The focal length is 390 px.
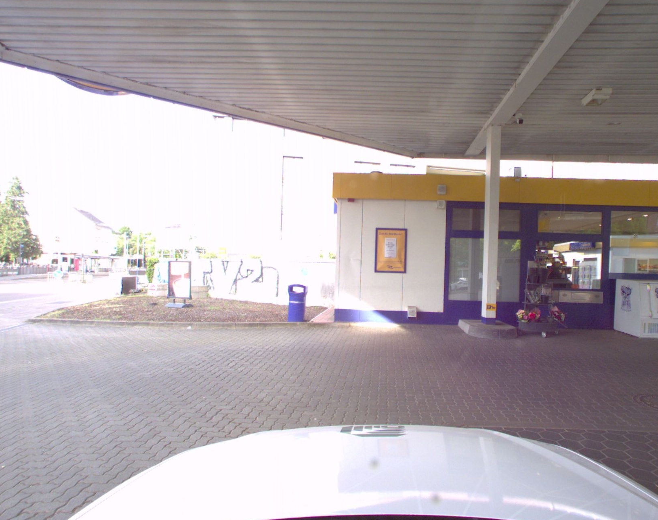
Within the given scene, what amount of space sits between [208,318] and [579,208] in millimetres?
9538

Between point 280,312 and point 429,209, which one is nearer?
point 429,209

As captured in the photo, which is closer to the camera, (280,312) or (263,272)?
(280,312)

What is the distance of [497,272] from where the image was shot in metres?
8.98

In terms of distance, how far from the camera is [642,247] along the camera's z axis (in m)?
12.7

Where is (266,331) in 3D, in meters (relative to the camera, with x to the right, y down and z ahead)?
(-1.37, 1.61, 9.04)

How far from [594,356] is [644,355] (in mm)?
969

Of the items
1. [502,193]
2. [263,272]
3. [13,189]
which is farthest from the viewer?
[13,189]

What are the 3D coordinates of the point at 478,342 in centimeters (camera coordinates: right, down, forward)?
(288, 155, 719)

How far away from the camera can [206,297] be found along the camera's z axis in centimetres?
1939

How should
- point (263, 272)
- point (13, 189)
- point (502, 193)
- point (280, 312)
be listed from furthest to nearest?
point (13, 189) > point (263, 272) > point (280, 312) > point (502, 193)

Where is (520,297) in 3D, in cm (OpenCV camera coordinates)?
(455, 87, 882)

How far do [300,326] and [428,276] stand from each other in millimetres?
3256

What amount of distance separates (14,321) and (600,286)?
16013mm

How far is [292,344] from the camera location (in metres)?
7.38

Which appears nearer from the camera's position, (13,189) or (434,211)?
(434,211)

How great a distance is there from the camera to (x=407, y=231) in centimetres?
925

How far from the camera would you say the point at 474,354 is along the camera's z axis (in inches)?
250

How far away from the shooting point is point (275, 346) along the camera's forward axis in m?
7.36

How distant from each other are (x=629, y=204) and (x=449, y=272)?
14.5 ft

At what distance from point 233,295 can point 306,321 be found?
9060 mm

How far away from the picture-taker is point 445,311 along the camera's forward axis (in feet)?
29.8

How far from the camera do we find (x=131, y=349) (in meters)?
7.78
